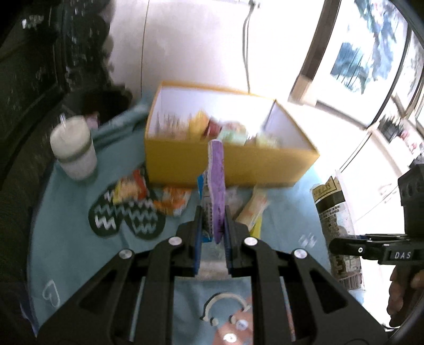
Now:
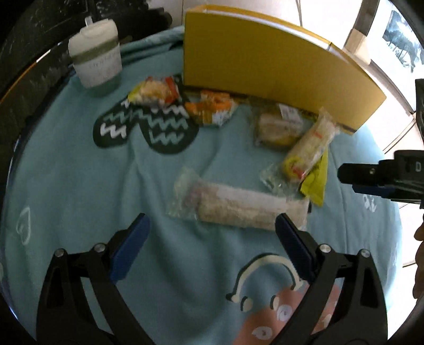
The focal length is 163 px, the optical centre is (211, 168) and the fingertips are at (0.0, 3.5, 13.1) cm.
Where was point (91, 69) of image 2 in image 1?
[74, 166]
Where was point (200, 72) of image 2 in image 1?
[160, 175]
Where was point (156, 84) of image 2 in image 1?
[129, 186]
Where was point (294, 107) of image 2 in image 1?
[234, 186]
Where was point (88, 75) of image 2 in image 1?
[73, 171]
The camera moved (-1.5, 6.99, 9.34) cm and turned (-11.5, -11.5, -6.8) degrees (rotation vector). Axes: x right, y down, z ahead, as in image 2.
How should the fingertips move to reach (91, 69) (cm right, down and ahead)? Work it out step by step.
Match in image 1: (74, 166)
Lens distortion: too large to triangulate
Depth by eye ≈ 15.0 cm
Right of the camera ≈ -17.0 cm
Down from the camera ≈ -14.0 cm
Offset = (right, down, depth) − fingertips = (-17.0, -14.0, 15.0) − (0.0, 3.5, 13.1) = (-17.0, -17.5, 1.9) cm
Would closing now pinch that exact spot? no
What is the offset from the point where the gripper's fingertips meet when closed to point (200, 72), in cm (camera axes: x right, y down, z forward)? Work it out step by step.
Match in image 1: (160, 175)
Lens distortion: too large to triangulate
Depth by eye ≈ 17.8 cm
Right of the camera ≈ -1.3 cm
Down from the camera ≈ -11.9 cm
Offset = (right, down, depth) − fingertips = (-1.3, -11.9, 17.8) − (0.0, 3.5, 13.1) = (-1.3, -15.4, 4.7) cm
Would closing now pinch that exact spot? no
